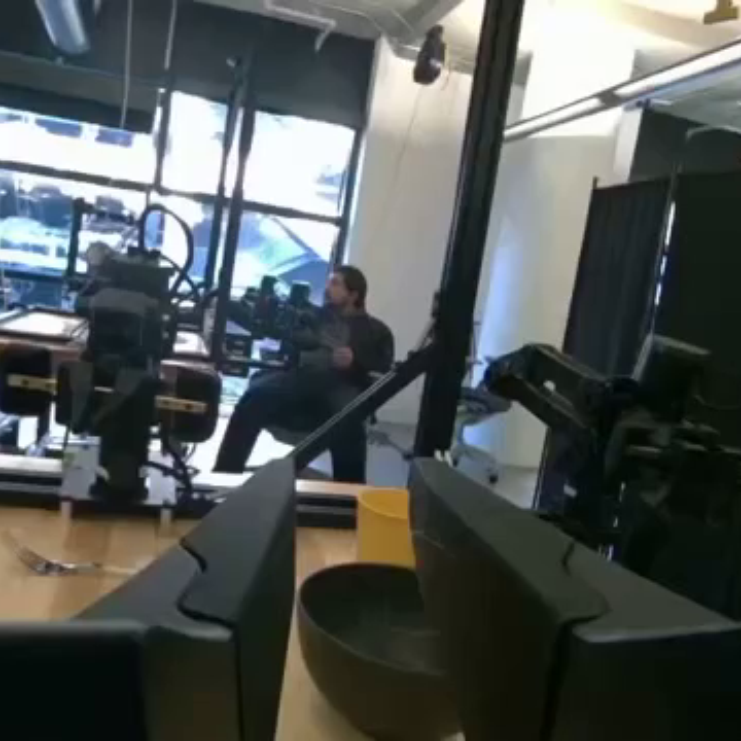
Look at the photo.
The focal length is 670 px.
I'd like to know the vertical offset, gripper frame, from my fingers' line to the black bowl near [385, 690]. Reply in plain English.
Offset is 250 mm down.
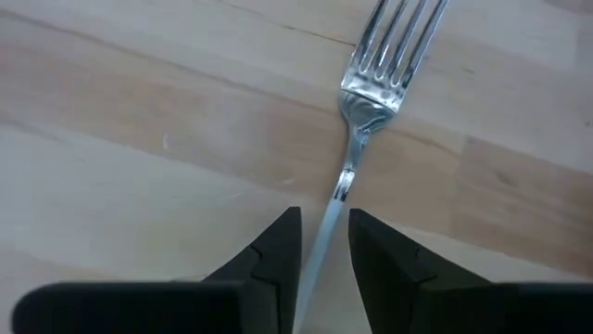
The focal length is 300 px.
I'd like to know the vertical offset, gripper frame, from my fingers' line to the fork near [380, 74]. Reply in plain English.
Offset is 49 mm up.
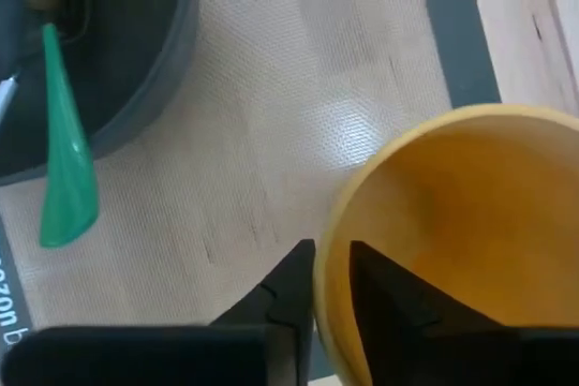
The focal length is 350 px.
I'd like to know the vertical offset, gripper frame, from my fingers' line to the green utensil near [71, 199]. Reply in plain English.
Offset is 22 mm up.
